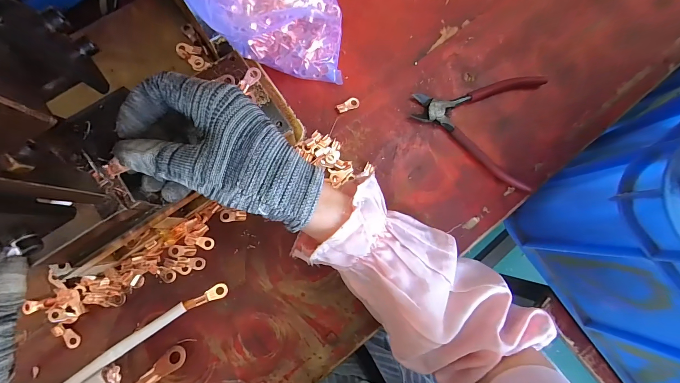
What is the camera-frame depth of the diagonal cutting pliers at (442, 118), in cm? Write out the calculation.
Edge pixels: (412, 95), (532, 190)
Real size across the view ≈ 16.3 cm
Size in pixels = √((532 - 412)² + (190 - 95)²) = 153 px
Focal length ≈ 310 px
Depth = focal length × real size / size in pixels = 310 × 16.3 / 153 = 33.0 cm
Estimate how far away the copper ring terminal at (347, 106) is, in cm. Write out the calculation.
Edge pixels: (335, 108), (359, 100)
Real size across the view ≈ 2.6 cm
Size in pixels = √((359 - 335)² + (108 - 100)²) = 25 px
Depth = focal length × real size / size in pixels = 310 × 2.6 / 25 = 32.2 cm
